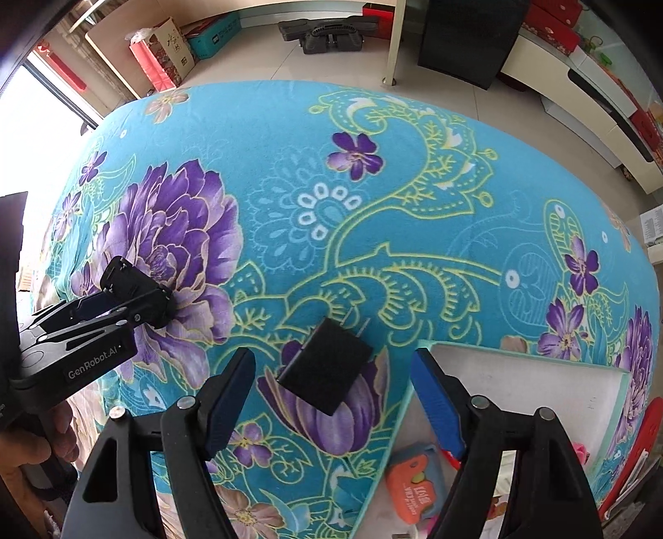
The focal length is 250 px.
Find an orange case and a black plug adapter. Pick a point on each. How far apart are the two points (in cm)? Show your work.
Orange case: pixel (412, 487), depth ≈ 12.9 cm
Black plug adapter: pixel (325, 367), depth ≈ 14.5 cm
Offset in the image plane ≈ 11.1 cm
Depth offset = 14.5 - 12.9 = 1.6 cm
Distance = sqrt(offset in the image plane^2 + depth offset^2) = sqrt(11.1^2 + 1.6^2) = 11.2 cm
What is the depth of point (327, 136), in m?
0.183
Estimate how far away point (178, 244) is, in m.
0.185
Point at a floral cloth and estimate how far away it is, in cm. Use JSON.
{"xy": [373, 232], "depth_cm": 17.4}
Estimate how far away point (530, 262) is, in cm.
16.3
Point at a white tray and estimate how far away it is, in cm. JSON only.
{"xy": [534, 386], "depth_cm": 15.1}
